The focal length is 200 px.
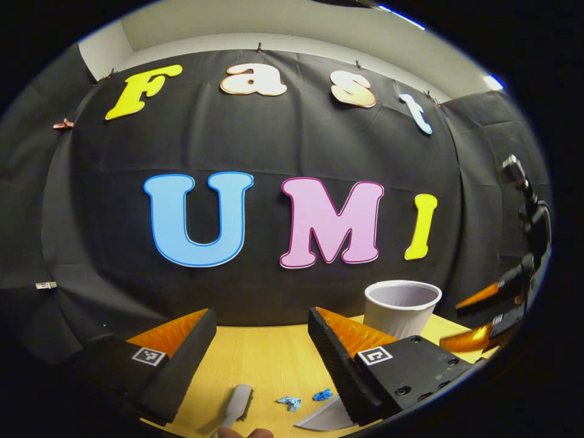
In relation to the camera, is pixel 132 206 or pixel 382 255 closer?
pixel 132 206

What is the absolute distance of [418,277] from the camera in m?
0.648

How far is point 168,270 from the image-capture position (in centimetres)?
44.7

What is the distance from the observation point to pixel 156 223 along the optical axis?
42.5 cm

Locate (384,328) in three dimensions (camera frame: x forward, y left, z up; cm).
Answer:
(33.8, -22.1, -27.2)

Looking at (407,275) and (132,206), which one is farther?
(407,275)

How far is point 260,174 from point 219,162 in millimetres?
118

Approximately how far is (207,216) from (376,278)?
588mm

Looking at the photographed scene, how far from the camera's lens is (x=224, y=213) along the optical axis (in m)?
0.470

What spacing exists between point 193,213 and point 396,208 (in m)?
0.628

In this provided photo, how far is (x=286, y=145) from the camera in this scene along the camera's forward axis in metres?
0.521

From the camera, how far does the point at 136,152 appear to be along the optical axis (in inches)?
16.29

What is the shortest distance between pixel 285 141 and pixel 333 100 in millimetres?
308

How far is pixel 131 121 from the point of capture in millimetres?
411

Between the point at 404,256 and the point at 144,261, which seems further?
the point at 404,256

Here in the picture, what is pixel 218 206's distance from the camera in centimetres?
47.0

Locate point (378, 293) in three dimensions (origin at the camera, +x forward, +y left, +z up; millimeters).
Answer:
(464, -245, -227)

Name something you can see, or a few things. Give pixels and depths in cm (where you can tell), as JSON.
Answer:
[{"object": "broom", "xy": [237, 406]}, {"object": "white ribbed bin", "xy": [399, 308], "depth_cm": 32.0}, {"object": "dustpan", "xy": [323, 415]}]
